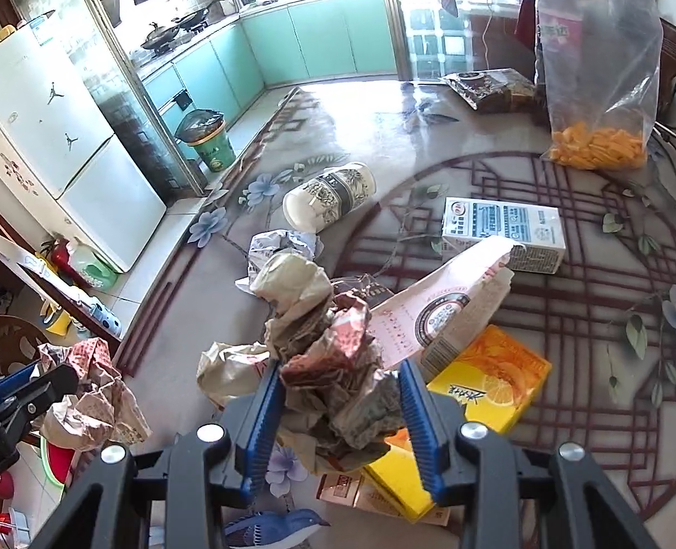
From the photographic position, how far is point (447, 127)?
0.430 metres

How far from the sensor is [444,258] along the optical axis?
11.66 inches

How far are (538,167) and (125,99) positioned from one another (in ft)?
6.067

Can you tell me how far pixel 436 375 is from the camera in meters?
0.209

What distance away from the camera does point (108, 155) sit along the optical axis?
1356 millimetres

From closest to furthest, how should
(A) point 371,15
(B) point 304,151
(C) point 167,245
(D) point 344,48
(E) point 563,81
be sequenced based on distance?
(E) point 563,81
(B) point 304,151
(C) point 167,245
(A) point 371,15
(D) point 344,48

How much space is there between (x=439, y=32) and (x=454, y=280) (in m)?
0.995

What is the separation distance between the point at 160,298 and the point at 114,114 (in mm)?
1744

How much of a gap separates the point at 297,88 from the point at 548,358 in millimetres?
649

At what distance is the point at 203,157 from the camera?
6.066ft

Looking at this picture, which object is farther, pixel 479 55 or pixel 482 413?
pixel 479 55

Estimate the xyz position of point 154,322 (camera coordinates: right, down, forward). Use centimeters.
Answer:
(-21.0, 5.4, 34.5)

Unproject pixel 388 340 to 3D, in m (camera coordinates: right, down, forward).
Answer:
(0.032, 0.042, 0.214)

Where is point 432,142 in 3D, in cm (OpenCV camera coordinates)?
(12.6, -17.7, 41.6)

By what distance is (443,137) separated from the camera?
1.372ft

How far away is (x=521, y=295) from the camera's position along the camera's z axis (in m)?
0.264

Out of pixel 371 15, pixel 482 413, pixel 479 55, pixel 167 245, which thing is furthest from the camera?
pixel 371 15

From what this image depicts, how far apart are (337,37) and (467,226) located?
2.494 m

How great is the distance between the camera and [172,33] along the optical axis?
5.581 ft

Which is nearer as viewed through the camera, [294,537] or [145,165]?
[294,537]

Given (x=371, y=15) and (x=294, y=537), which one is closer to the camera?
(x=294, y=537)

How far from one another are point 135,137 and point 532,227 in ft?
6.519

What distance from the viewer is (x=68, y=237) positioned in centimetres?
140.6
